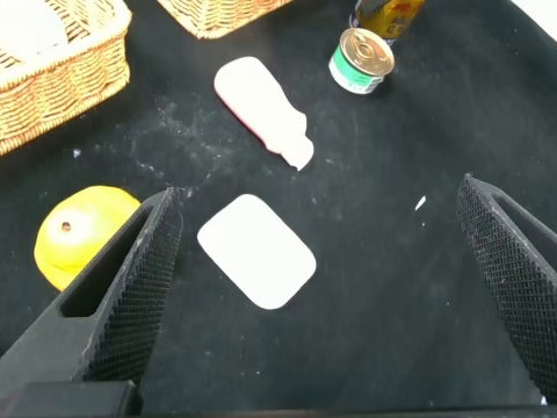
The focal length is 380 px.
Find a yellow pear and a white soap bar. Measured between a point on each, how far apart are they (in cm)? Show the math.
Yellow pear: pixel (81, 232), depth ≈ 19.8 cm
White soap bar: pixel (258, 251), depth ≈ 29.5 cm
Gap across the image ≈ 8.9 cm
Depth gap = 29.5 - 19.8 = 9.7 cm
Total distance = √(gap across the image² + depth gap²) = √(8.9² + 9.7²) = 13.2 cm
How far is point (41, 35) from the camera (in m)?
0.29
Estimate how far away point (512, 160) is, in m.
0.47
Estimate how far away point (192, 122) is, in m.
0.34
